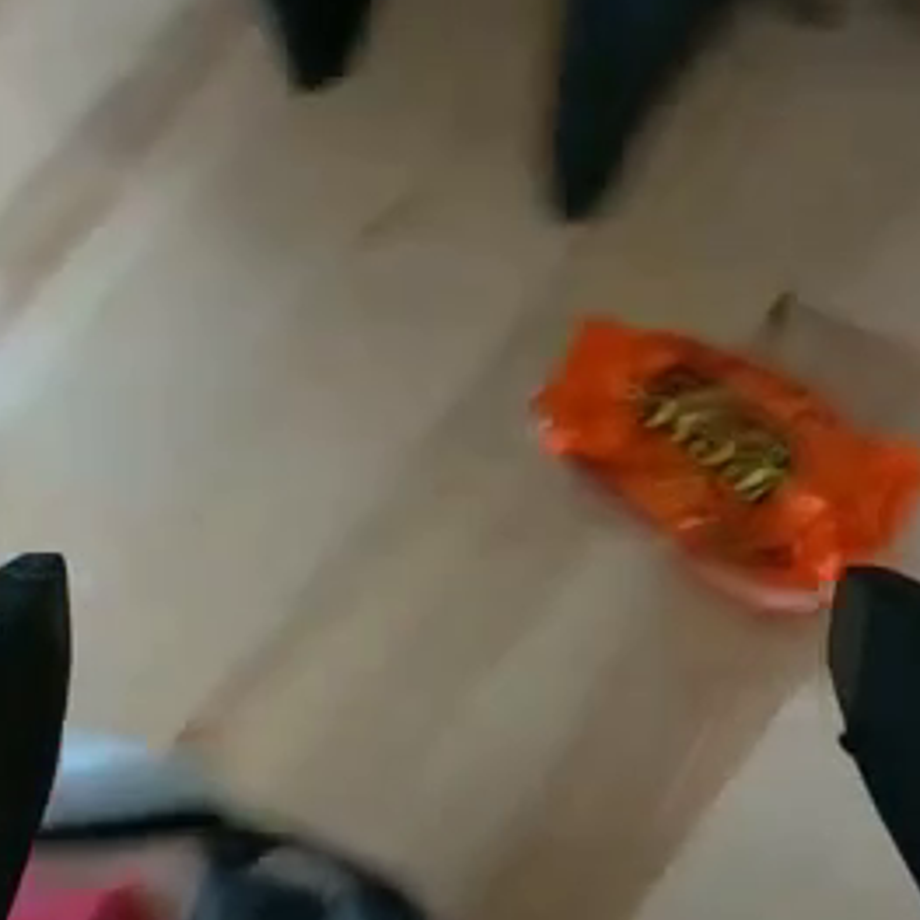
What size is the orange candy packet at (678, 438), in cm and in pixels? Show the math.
Real span: about 6.9 cm
Edges: (559, 374), (881, 549)
Span in pixels = sqrt((881 - 559)^2 + (549 - 374)^2) = 366 px
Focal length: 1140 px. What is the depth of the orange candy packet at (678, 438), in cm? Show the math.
Distance = focal length * real span / span in pixels = 1140 * 6.9 / 366 = 21.5 cm
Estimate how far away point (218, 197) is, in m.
0.294
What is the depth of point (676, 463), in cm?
21.7
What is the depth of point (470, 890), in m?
0.214
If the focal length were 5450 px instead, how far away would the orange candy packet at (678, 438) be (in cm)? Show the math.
Distance = focal length * real span / span in pixels = 5450 * 6.9 / 366 = 102.7 cm
